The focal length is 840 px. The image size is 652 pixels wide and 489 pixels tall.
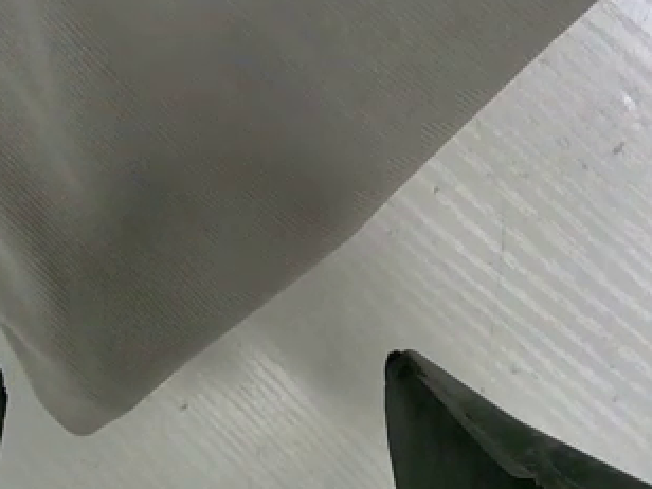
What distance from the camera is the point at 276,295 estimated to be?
0.593ft

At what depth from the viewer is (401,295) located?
178 millimetres

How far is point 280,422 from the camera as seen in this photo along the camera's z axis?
0.613 feet

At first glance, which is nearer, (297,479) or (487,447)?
(487,447)

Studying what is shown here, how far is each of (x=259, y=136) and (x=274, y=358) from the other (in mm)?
49

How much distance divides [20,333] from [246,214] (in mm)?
63

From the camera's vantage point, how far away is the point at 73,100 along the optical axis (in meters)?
0.175

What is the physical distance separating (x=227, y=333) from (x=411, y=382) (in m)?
0.063

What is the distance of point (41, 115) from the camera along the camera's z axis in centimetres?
17.7

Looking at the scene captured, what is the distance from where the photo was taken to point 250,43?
0.169 metres

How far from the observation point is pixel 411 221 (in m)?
0.175

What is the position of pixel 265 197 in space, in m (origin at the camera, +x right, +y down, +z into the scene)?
(-0.013, -0.010, 0.175)

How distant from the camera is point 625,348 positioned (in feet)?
0.573

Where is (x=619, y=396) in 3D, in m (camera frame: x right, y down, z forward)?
(0.059, 0.031, 0.177)

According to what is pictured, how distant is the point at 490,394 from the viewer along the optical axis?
7.08 inches

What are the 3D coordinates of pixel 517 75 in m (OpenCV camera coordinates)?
(0.036, -0.032, 0.167)

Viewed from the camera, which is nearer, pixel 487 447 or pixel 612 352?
pixel 487 447

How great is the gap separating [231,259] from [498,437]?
0.289 ft

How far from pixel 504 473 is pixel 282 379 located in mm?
98

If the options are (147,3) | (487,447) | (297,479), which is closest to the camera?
(487,447)

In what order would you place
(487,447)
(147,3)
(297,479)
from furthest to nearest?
(297,479)
(147,3)
(487,447)

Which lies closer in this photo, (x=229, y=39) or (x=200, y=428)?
(x=229, y=39)

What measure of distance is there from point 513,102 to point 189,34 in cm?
6.5
